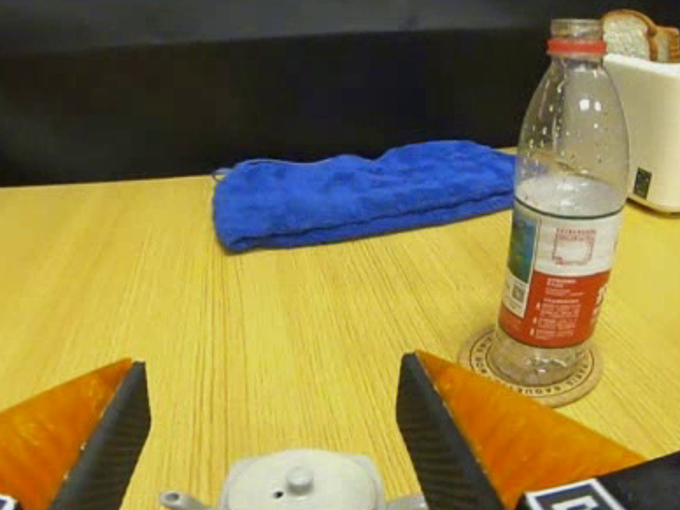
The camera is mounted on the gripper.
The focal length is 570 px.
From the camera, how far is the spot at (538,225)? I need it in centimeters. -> 25.6 cm.
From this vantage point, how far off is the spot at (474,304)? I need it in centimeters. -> Around 39.2 cm.
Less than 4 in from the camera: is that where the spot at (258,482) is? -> No.
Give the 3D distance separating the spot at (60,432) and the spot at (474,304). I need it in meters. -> Somewhere around 0.325 m.
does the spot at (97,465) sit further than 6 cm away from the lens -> Yes.
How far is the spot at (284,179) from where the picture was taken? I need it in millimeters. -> Its depth is about 555 mm.
